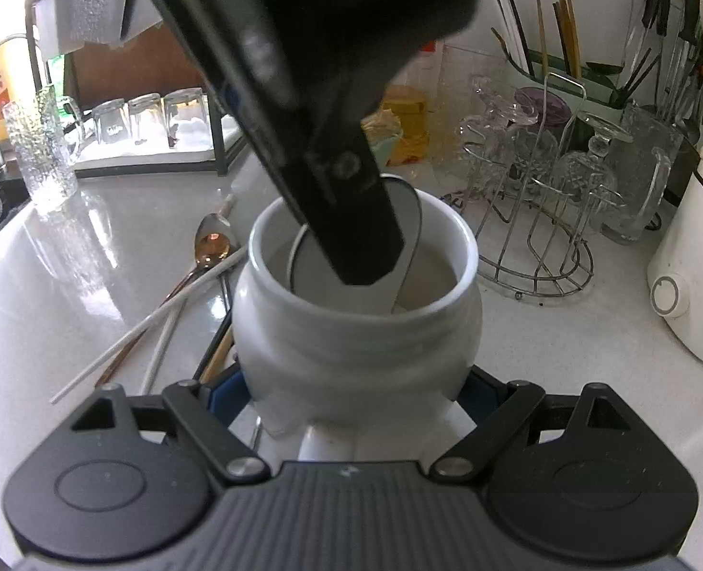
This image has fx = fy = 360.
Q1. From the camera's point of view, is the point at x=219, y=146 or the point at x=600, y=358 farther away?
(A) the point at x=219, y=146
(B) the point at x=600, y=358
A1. A

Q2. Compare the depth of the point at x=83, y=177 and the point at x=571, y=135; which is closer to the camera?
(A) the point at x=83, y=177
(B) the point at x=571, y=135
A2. B

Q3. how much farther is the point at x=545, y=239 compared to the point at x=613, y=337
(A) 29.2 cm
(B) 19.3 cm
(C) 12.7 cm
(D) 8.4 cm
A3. D

